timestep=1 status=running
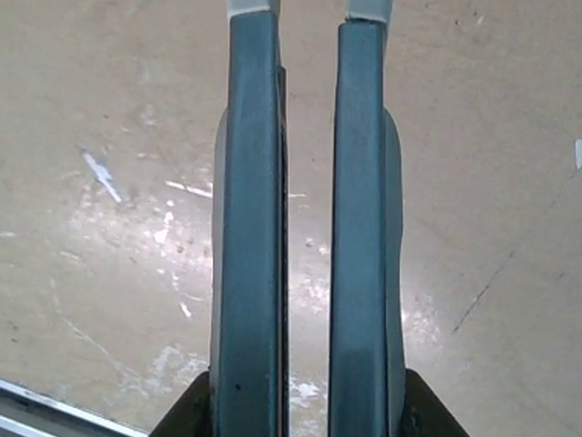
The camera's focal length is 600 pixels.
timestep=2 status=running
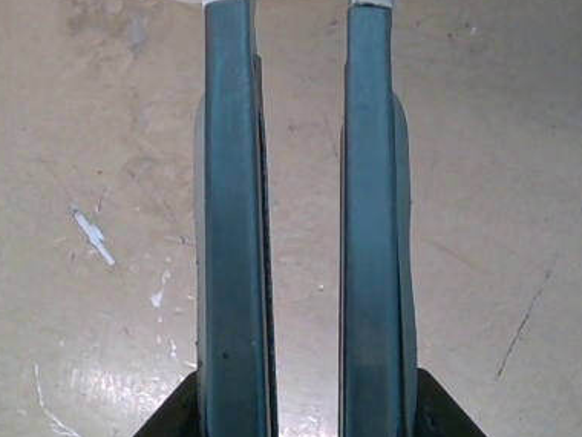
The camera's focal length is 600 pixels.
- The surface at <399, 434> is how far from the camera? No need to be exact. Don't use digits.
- Eight centimetres
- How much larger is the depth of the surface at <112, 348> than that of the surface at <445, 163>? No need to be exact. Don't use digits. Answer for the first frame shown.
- Seven centimetres
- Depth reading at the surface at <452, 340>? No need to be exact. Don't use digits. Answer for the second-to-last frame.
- Thirty-one centimetres
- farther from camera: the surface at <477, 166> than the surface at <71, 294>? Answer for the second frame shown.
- No
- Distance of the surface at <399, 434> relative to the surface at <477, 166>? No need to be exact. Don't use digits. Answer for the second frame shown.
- Twenty centimetres
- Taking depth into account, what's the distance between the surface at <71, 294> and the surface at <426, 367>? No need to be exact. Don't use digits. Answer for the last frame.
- Eighteen centimetres
